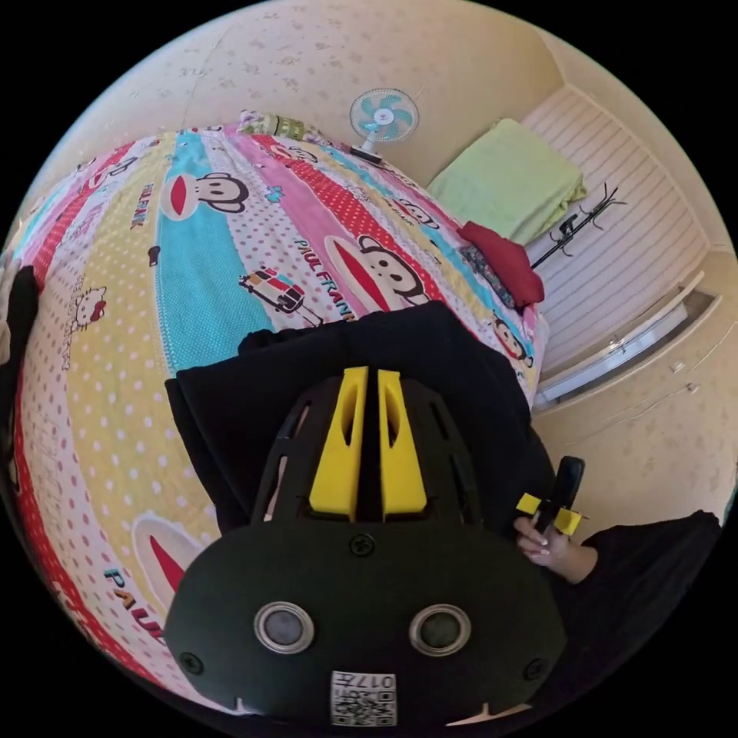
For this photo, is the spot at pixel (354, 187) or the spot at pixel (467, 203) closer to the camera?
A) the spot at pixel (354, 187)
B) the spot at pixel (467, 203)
A
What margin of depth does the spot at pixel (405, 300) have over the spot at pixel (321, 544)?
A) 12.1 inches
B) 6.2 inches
A
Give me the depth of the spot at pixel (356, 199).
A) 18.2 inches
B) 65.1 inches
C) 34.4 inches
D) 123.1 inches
A
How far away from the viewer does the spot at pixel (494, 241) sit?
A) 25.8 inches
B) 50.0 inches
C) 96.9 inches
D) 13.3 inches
A
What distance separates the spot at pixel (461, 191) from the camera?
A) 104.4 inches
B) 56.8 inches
B
